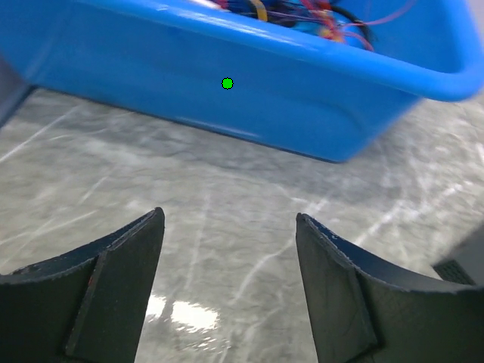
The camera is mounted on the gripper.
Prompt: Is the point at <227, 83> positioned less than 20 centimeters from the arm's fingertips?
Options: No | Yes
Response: Yes

